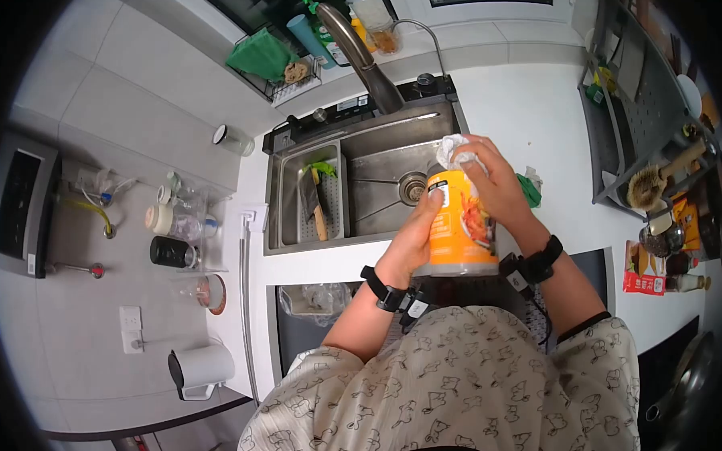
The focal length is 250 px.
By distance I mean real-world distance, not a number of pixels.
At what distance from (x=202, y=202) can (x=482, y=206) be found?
892 millimetres

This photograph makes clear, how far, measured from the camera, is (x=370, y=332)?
0.33 metres

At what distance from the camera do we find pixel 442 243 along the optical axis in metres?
0.30

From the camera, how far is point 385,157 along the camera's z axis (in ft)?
2.89

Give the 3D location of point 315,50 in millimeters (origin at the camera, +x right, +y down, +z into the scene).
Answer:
(-145, -557, 623)

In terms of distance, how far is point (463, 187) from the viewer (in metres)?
0.29

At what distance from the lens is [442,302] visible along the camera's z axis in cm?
126.9

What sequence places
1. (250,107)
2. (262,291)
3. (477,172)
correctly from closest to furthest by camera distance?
(477,172) → (262,291) → (250,107)

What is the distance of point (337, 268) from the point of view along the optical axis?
0.71 metres

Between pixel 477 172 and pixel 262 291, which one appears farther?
pixel 262 291

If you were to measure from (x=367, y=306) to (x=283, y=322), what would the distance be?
61.0 cm

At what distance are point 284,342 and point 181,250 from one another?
52.4 cm

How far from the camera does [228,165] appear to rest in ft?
2.93

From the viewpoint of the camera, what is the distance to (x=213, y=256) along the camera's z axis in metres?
0.89

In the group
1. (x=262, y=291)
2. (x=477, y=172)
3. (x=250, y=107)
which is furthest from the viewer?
(x=250, y=107)

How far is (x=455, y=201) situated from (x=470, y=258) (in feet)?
0.24

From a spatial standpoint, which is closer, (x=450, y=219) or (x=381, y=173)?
(x=450, y=219)

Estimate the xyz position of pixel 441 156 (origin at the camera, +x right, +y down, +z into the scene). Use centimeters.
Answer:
(10.4, -9.1, 30.0)

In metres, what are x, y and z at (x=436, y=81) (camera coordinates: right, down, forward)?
(0.212, -0.414, 0.590)

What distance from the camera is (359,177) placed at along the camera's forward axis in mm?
944

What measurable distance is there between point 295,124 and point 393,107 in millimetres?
475

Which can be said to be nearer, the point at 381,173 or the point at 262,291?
the point at 262,291

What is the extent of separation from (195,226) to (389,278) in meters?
0.74
